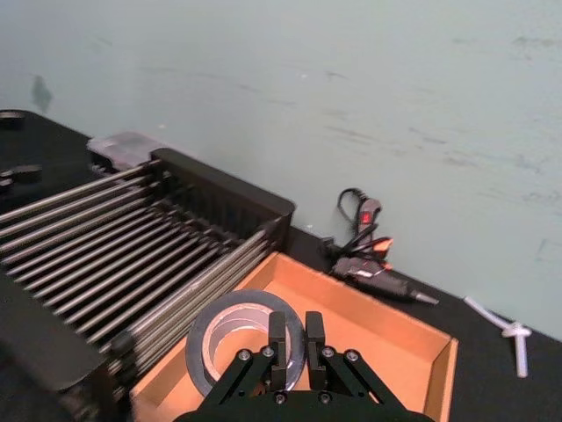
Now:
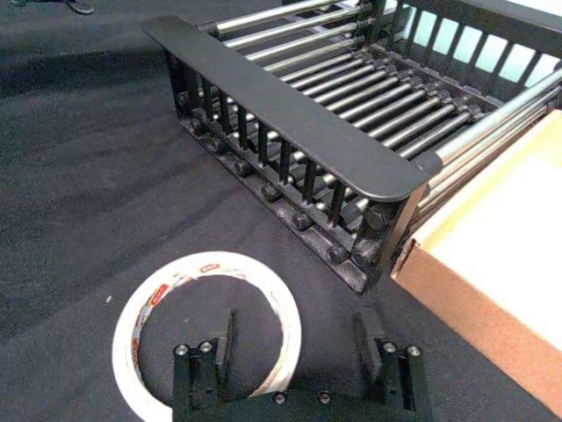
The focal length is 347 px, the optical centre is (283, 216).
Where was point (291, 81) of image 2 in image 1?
[84, 241]
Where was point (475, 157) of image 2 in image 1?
[194, 310]
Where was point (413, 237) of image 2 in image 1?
[131, 393]
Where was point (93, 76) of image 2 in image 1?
out of view
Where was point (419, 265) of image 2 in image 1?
[144, 410]
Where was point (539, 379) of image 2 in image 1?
out of view
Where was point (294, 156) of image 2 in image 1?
[69, 320]
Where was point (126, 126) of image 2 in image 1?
out of view
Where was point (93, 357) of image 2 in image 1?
out of view
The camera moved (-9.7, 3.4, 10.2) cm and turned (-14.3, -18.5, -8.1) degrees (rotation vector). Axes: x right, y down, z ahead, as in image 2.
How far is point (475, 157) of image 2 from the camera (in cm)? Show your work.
Match in image 1: (194, 310)
Lens distortion: small
Corrected for the turn = (194, 310) rotated by (14.3, 18.5, 8.1) degrees = (304, 214)
Shift in x = 304 - 475 = -171 px
Pixels from centre = 304 - 283 = 21 px
Depth = (focal length · move right - pixels from centre · move ahead) / shift = (347 · (-9.7) - 21 · 10.2) / (-171) = (-3365.9 - 214.2) / (-171) = -3580.1 / (-171) = 20.9 cm
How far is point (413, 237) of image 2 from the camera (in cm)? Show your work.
Match in image 1: (131, 393)
Lens distortion: small
Corrected for the turn = (131, 393) rotated by (14.3, 18.5, 8.1) degrees = (245, 273)
Shift in x = 245 - 413 = -168 px
Pixels from centre = 245 - 283 = -38 px
Depth = (focal length · move right - pixels from centre · move ahead) / shift = (347 · (-9.7) - (-38) · 10.2) / (-168) = (-3365.9 - (-387.6)) / (-168) = -2978.3 / (-168) = 17.7 cm
